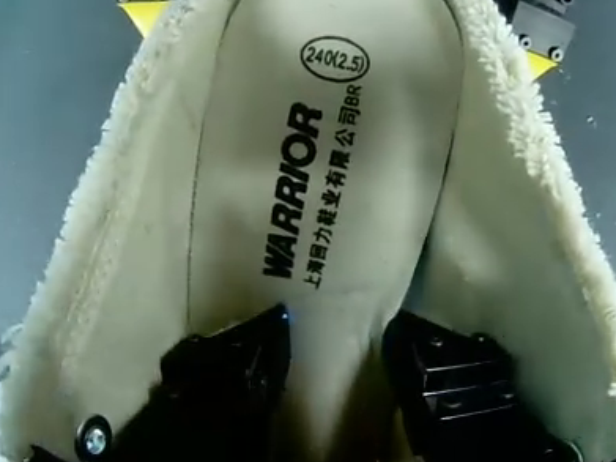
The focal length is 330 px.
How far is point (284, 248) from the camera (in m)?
0.091
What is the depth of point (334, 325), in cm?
9.3
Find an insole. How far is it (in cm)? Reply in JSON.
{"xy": [334, 100], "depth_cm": 8.2}
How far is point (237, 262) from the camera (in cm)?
9.2
